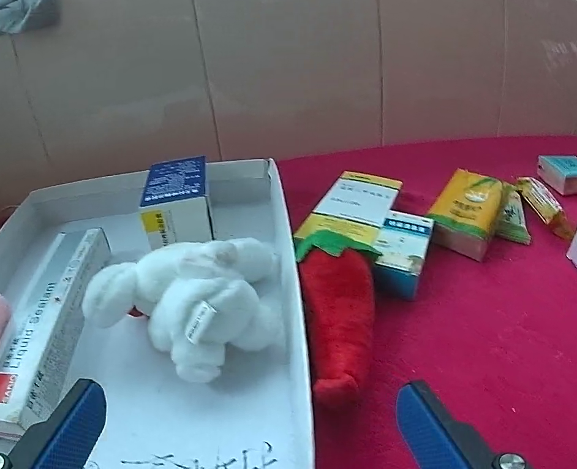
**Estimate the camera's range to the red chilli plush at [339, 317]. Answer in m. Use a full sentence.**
Looking through the camera, the red chilli plush at [339, 317] is about 0.192 meters away.

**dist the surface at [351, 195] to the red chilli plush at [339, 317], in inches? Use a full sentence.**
The segment joining the surface at [351, 195] and the red chilli plush at [339, 317] has a length of 5.7 inches.

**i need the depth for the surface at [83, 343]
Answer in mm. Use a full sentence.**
In camera coordinates, the surface at [83, 343] has a depth of 217 millimeters.

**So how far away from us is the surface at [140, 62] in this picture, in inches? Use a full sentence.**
The estimated depth of the surface at [140, 62] from the camera is 13.4 inches.

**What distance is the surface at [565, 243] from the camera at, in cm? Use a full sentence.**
The distance from the camera to the surface at [565, 243] is 28.1 centimeters.

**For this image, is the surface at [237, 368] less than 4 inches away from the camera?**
nope

